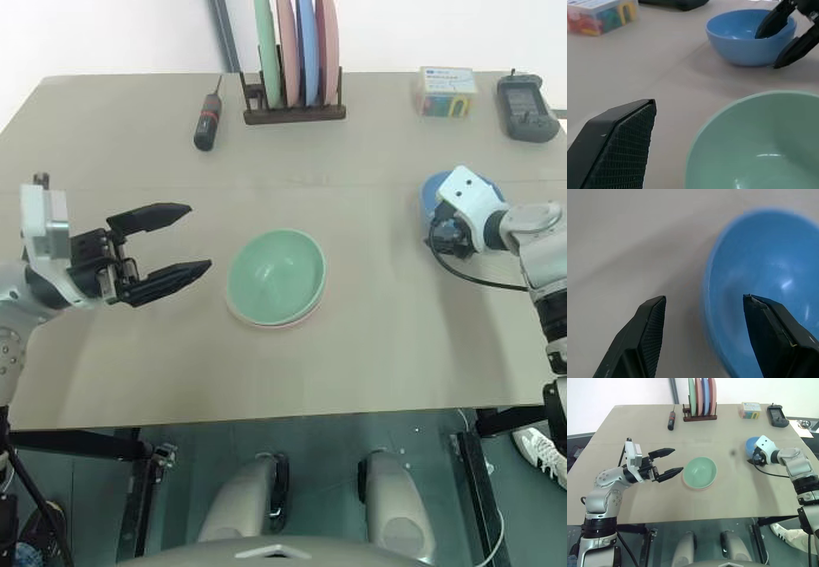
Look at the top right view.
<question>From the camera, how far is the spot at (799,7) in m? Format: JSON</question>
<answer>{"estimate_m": 0.380}</answer>
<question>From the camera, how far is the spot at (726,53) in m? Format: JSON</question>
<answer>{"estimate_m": 0.462}</answer>
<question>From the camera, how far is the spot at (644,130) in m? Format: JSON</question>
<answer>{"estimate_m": 0.095}</answer>
